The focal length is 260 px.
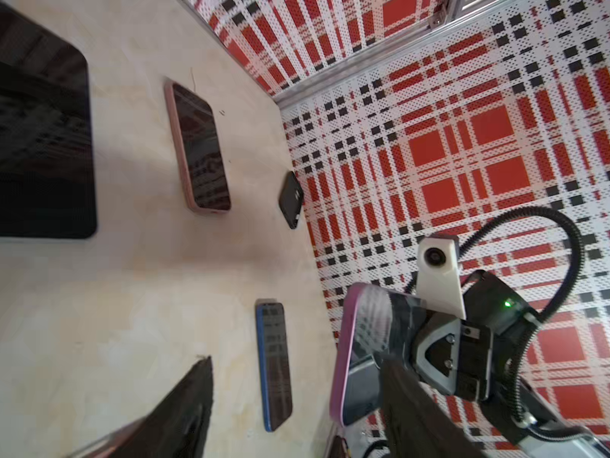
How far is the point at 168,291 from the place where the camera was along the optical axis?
235mm

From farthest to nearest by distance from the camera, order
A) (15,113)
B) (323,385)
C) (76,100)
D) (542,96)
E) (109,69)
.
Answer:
(542,96) → (323,385) → (109,69) → (76,100) → (15,113)

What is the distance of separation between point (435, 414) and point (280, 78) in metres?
0.72

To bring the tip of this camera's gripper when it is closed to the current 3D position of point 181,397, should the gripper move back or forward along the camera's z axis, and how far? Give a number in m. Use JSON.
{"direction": "back", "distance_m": 0.023}

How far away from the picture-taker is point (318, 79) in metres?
0.69

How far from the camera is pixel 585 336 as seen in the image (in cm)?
54.8

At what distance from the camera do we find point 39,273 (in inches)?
5.98

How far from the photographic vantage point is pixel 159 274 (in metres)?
0.23

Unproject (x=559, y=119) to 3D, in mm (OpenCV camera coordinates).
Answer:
(537, -216, 558)

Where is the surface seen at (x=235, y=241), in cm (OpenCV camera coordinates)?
(-9.7, 1.6, 35.5)

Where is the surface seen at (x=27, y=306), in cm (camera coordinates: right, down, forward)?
(-16.0, 4.2, 14.4)

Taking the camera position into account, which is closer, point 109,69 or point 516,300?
point 109,69

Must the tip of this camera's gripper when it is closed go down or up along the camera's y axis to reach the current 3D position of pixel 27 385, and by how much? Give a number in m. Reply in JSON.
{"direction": "down", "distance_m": 0.030}

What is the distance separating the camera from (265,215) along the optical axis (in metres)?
0.46

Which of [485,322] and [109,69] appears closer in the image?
[109,69]

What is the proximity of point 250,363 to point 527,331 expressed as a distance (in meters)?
0.33

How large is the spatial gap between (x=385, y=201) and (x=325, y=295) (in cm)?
28.9

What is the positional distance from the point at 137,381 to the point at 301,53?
0.65 meters

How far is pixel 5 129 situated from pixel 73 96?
5.3cm

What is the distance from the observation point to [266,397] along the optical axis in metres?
0.33

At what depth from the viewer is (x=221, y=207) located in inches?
12.87

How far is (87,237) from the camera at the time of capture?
0.572 feet

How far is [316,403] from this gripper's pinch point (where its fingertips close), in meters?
0.45

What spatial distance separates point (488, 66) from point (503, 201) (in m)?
0.29

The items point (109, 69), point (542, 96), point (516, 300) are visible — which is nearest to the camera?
point (109, 69)

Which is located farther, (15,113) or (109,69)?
(109,69)

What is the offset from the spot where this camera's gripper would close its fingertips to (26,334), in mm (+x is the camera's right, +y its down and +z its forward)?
(-153, 6, 46)
